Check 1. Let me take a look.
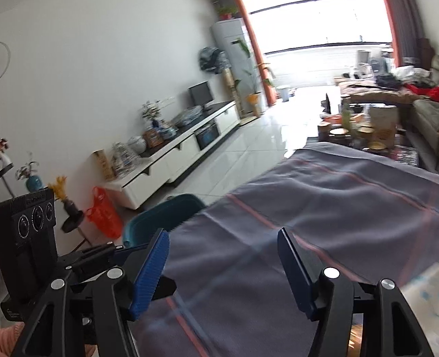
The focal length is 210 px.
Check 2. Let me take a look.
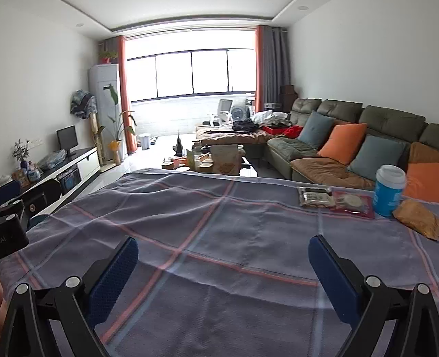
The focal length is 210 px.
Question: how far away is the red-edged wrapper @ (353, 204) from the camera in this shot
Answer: 0.31 m.

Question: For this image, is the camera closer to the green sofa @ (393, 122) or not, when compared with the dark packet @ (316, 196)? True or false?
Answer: false

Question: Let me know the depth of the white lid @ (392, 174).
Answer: About 0.26 m.

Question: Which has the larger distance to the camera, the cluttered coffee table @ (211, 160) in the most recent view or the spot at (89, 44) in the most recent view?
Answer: the spot at (89, 44) in the most recent view

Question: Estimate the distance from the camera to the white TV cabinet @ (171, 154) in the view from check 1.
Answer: 1.94 m or so.

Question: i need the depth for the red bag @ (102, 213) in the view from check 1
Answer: Maybe 1.48 m.

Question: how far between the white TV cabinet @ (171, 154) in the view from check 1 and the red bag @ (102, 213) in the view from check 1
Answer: ~0.83 m

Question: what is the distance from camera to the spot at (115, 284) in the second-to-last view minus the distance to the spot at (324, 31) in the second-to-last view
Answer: My estimate is -3.22 m.

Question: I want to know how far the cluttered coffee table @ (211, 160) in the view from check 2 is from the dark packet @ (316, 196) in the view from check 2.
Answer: It's about 0.91 m.

